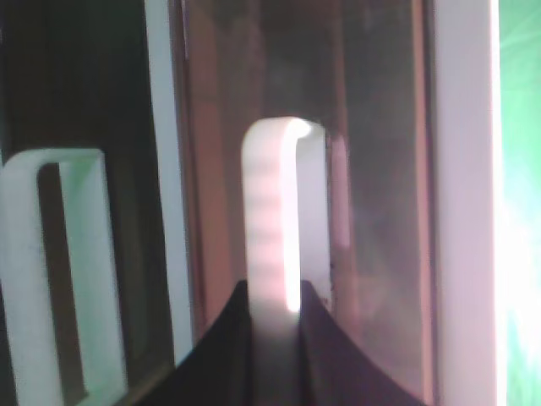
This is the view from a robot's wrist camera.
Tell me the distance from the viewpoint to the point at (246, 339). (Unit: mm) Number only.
87
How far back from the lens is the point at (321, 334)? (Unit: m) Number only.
0.087
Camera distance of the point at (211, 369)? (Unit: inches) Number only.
2.9
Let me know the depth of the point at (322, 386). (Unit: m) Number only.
0.071
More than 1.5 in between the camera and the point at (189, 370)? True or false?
true
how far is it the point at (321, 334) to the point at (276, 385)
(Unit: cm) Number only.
1.7
